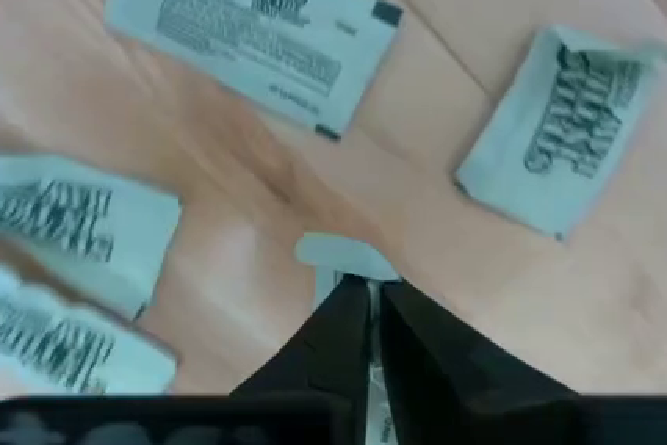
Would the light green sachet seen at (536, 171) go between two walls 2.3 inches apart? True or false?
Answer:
True
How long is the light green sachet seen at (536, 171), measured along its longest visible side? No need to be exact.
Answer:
2 inches
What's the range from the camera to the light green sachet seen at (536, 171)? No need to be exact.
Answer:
5 inches
